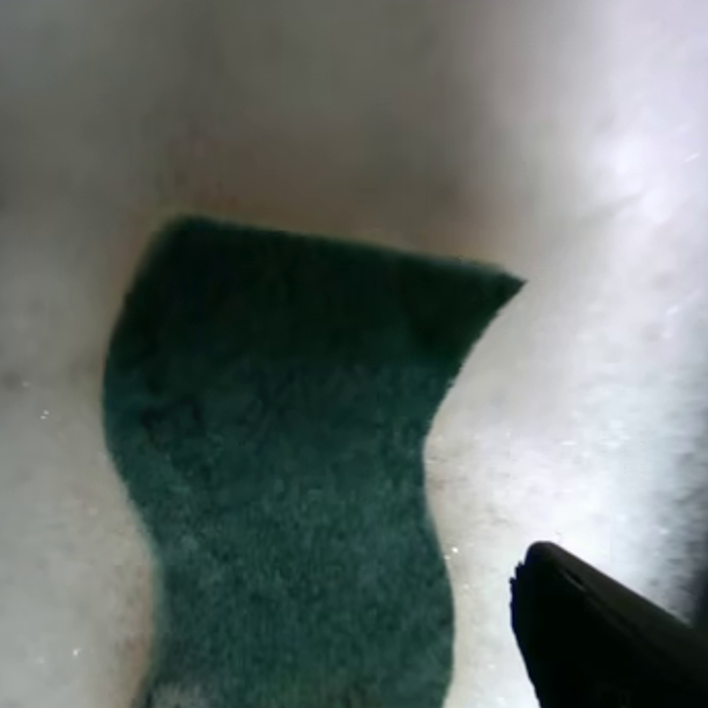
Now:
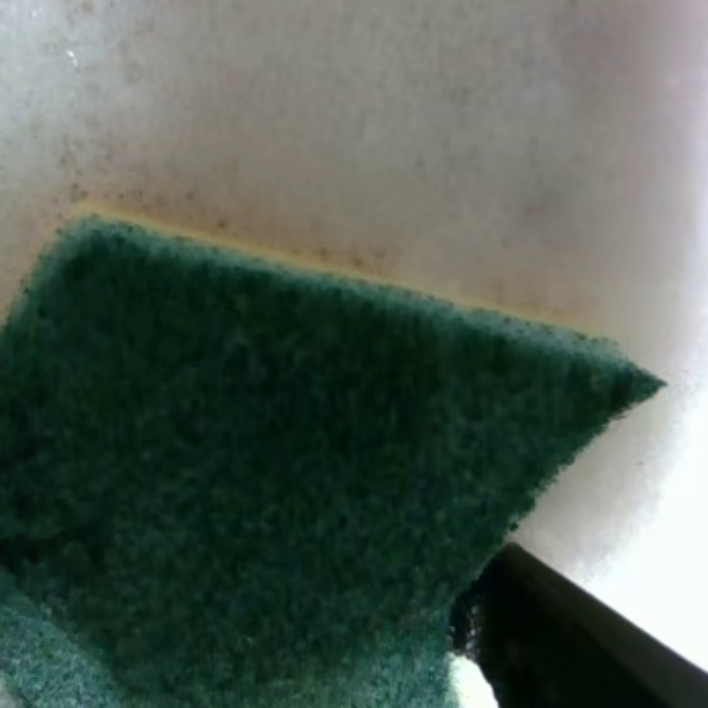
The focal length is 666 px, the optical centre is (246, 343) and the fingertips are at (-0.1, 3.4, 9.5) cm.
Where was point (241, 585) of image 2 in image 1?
[286, 426]
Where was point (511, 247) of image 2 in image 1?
[427, 214]
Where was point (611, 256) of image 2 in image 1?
[491, 215]
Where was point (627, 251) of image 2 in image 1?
[501, 212]
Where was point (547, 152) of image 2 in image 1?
[443, 158]
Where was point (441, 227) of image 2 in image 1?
[383, 206]
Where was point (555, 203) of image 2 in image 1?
[452, 187]
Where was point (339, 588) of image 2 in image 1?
[346, 428]
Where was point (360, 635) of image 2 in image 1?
[362, 463]
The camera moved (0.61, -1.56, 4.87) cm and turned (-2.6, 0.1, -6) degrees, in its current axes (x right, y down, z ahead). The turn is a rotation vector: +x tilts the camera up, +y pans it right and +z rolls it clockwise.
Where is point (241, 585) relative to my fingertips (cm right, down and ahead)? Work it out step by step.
Match in image 1: (286, 426)
Lens distortion: small
With the camera's turn undone = (286, 426) rotated by (2.6, -0.1, 6) degrees = (277, 399)
Parallax in y = 399 - 585 = -186 px
Pixels from centre = 399 - 343 = 56 px
Depth = (focal length · move down - pixels from centre · move ahead) / parallax = (666 · (-1.56) - 56 · 4.87) / (-186) = (-1038.96 - 272.72) / (-186) = -1311.68 / (-186) = 7.1 cm
Right of the camera = (x - centre x) · depth / focal length = (241 - 246) · 7.1 / 666 = -0.1 cm
Down from the camera = (y - centre y) · depth / focal length = (585 - 343) · 7.1 / 666 = 2.6 cm
From the fingertips = (right, down, depth) - fingertips = (-0.1, 2.6, 7.1) - (-0.1, 3.4, 9.5) = (0.0, -0.8, -2.4) cm
Between the fingers? no
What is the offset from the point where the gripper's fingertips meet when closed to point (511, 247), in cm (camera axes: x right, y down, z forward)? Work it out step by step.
Match in image 1: (427, 214)
Lens distortion: small
With the camera's turn undone = (427, 214) rotated by (2.6, -0.1, 6) degrees = (442, 202)
Parallax in x = 442 - 511 = -69 px
Pixels from centre = 442 - 246 = 196 px
Depth = (focal length · move right - pixels from centre · move ahead) / parallax = (666 · 0.61 - 196 · 4.87) / (-69) = (406.26 - 954.52) / (-69) = -548.26 / (-69) = 7.9 cm
Right of the camera = (x - centre x) · depth / focal length = (511 - 246) · 7.9 / 666 = 3.1 cm
Down from the camera = (y - centre y) · depth / focal length = (247 - 343) · 7.9 / 666 = -1.1 cm
From the fingertips = (right, down, depth) - fingertips = (3.1, -1.1, 7.9) - (-0.1, 3.4, 9.5) = (3.2, -4.5, -1.6) cm
Between the fingers? no
